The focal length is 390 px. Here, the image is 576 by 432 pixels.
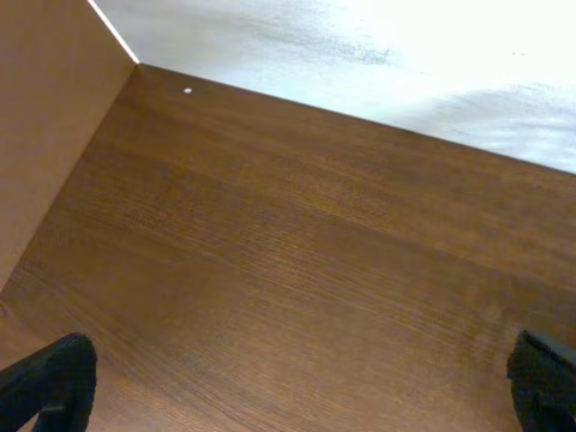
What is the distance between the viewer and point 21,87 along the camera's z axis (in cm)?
50.6

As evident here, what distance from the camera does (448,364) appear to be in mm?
421

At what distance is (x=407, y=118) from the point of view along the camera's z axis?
1.655 ft

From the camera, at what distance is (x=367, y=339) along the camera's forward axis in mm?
448

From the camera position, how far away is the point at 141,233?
55.2cm

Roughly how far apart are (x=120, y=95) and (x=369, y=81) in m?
0.41

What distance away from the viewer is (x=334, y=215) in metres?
0.51

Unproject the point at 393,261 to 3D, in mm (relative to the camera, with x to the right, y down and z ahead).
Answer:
(130, 55, 472)

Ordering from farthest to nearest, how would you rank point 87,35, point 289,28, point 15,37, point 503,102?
1. point 87,35
2. point 15,37
3. point 289,28
4. point 503,102

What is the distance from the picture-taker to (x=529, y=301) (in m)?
0.43

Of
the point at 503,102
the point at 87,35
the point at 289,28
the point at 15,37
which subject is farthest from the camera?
the point at 87,35

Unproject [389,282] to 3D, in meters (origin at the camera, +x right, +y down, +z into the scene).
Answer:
(0.123, 0.081, 0.464)

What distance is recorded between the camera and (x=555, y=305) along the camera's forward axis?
0.42m

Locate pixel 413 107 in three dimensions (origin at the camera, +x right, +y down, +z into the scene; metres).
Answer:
(0.158, -0.137, 0.479)

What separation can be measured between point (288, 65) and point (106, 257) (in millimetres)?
356

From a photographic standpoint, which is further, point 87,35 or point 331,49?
point 87,35

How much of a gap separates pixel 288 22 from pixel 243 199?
22.9 centimetres

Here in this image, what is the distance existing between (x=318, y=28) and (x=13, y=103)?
38.5 centimetres

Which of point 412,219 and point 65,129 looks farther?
point 65,129

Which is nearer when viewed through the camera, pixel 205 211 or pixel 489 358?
pixel 489 358

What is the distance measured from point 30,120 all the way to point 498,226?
0.61 metres

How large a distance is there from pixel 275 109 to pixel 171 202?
201mm

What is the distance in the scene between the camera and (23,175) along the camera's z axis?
542mm
